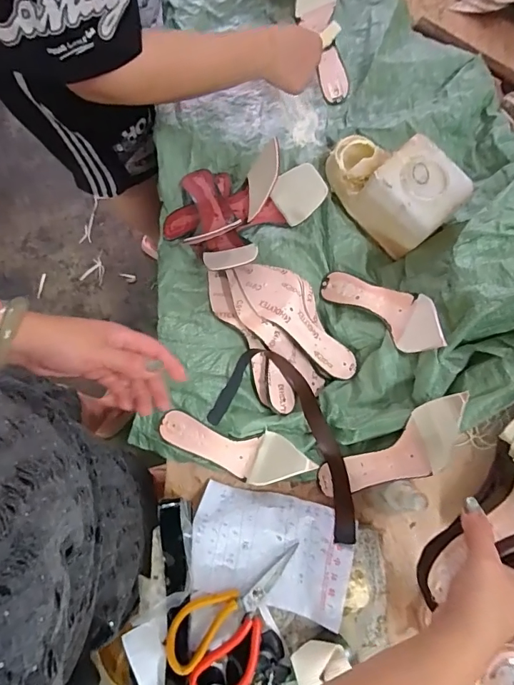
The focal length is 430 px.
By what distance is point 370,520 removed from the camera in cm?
61.0

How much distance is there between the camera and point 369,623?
53.1 cm

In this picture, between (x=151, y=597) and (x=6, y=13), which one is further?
(x=151, y=597)

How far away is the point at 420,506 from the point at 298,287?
0.317 m

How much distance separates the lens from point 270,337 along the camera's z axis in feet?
2.002

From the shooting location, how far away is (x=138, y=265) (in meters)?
1.459

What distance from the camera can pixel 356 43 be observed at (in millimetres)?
779

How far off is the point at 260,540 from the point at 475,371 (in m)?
0.351

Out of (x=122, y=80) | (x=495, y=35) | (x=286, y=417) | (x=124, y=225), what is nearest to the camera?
(x=122, y=80)

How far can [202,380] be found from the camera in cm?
63.1

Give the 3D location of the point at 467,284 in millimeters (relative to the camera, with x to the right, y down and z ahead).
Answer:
(244, -67, 500)

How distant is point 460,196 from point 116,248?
1.186 metres

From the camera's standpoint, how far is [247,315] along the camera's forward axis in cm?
60.5

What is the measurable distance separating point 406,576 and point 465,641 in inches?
11.02

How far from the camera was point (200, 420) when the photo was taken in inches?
25.15

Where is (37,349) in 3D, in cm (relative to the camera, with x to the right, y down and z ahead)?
(-19.2, 0.7, 37.8)

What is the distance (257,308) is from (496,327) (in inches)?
11.88

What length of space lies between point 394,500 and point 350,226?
0.408m

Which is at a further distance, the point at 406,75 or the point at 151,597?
the point at 406,75

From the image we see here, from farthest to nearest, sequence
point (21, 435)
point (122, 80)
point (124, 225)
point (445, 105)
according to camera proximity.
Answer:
point (124, 225)
point (445, 105)
point (122, 80)
point (21, 435)

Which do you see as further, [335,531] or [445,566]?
[335,531]

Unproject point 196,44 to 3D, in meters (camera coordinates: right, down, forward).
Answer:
(-0.072, -0.354, 0.514)

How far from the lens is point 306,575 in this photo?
0.545 metres
